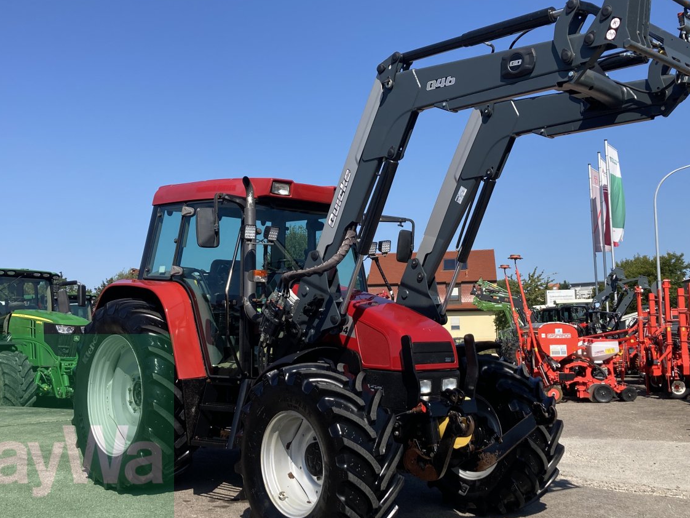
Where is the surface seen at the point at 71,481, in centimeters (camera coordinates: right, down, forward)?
(-235, 192, 695)

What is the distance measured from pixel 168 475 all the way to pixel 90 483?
869mm

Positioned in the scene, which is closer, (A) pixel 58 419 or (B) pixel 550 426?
(B) pixel 550 426

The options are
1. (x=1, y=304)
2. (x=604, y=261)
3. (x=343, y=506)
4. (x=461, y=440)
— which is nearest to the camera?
(x=343, y=506)

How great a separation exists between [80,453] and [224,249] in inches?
89.7

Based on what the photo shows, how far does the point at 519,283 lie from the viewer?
42.0ft

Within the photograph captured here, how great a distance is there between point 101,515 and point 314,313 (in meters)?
2.16

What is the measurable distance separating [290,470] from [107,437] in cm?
253

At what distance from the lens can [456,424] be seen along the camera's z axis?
5147 millimetres

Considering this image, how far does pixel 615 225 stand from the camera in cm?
2386

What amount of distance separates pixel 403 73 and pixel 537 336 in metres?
10.9

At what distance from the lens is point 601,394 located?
14564 millimetres

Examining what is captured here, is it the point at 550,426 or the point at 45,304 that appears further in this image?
the point at 45,304

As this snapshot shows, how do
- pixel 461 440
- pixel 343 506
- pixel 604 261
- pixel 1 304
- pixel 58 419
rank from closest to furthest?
pixel 343 506 < pixel 461 440 < pixel 58 419 < pixel 1 304 < pixel 604 261

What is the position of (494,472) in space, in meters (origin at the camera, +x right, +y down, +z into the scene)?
(1.12, 1.61, 5.88)

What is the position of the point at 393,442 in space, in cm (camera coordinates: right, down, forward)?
(30, 112, 478)

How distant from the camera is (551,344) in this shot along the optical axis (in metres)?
15.5

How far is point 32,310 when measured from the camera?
44.1ft

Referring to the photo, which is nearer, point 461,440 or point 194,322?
point 461,440

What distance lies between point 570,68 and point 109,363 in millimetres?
4737

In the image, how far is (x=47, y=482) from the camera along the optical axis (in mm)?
6890

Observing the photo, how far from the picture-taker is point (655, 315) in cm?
1553

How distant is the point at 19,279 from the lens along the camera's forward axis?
13746 mm
